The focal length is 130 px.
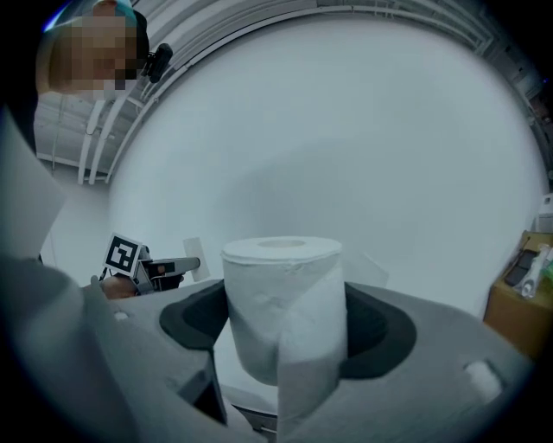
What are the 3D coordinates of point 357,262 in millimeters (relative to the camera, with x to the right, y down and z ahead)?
(198, 109, 286)

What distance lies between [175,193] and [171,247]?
229 mm

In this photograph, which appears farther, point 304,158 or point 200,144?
point 200,144

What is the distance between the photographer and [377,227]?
0.904ft

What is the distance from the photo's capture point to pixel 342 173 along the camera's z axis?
0.994 ft

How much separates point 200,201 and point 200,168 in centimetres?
12.8

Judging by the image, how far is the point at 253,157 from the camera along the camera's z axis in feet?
1.222

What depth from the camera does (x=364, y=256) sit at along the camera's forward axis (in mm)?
282

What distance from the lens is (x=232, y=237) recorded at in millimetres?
382

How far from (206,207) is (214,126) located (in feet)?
1.077

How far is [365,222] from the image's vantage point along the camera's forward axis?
0.284 meters

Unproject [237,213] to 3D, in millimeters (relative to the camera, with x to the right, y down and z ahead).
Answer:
(-120, -16, 379)

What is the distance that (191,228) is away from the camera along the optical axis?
16.97 inches

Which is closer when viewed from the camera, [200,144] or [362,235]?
[362,235]

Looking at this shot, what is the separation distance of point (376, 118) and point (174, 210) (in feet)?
2.595

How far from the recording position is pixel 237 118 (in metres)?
0.401

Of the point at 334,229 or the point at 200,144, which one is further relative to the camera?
the point at 200,144
